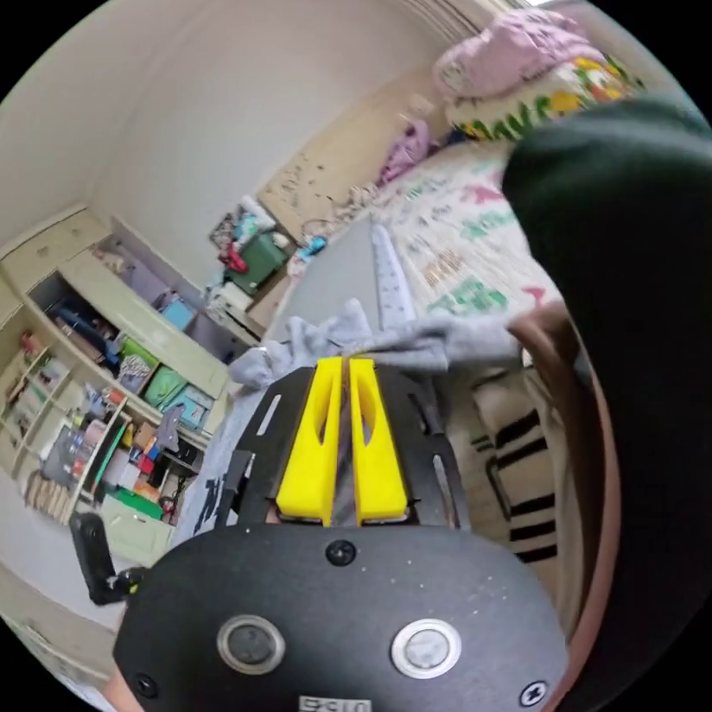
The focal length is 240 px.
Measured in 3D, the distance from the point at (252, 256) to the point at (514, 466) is 260.2cm.
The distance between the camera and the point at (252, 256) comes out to 221.6cm.
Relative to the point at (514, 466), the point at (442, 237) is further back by 38.6cm.
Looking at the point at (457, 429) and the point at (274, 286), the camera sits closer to the point at (457, 429).
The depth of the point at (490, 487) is 19.9cm.
